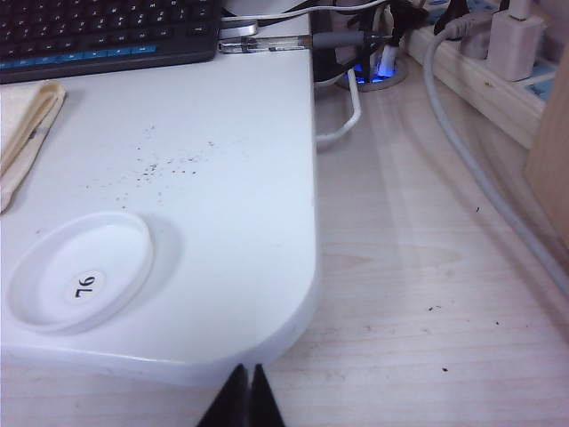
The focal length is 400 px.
How much lateral travel brings the tool tip in line with the cloth at (22,133)? In cm, please.
Answer: left 17.9 centimetres
Looking at the image, is the power strip at (508,100) situated on the gripper's left or right?
Answer: right
Find the distance between the power strip at (508,100) and the camera. In cm, please.
Answer: 29.8 centimetres
How much approach distance remains between the fingertips and the cloth at (22,133)? In cm, please.
Answer: 20.1 centimetres
